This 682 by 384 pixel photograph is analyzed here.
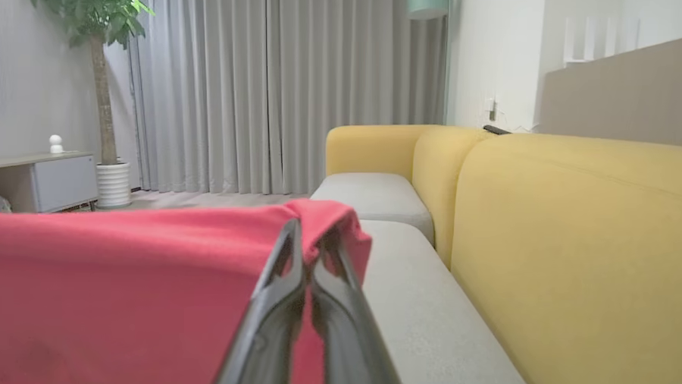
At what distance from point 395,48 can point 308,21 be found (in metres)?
0.807

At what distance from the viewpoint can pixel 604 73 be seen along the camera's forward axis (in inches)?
41.52

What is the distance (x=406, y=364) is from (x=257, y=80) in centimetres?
329.2

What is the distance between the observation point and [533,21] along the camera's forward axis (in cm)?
150.9

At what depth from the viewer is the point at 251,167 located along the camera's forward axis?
3.590 meters

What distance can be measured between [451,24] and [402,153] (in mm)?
1375

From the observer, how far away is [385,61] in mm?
3339

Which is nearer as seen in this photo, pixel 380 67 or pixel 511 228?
pixel 511 228

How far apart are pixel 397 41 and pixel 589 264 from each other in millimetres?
3116

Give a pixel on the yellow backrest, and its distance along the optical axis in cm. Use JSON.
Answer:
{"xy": [615, 261], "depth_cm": 47.2}

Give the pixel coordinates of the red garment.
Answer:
[47,306]

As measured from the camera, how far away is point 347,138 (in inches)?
104.78

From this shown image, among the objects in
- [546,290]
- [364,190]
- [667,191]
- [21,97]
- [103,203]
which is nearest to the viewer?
[667,191]

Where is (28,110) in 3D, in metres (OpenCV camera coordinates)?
(-2.199, -0.579, 2.398)

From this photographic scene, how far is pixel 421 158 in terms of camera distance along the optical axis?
215.0 centimetres

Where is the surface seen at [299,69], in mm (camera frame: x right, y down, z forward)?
(-382, -1119, 3404)

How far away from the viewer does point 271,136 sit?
3.526 m

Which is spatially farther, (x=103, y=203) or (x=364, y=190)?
(x=103, y=203)

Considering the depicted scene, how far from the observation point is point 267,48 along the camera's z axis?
3.393m
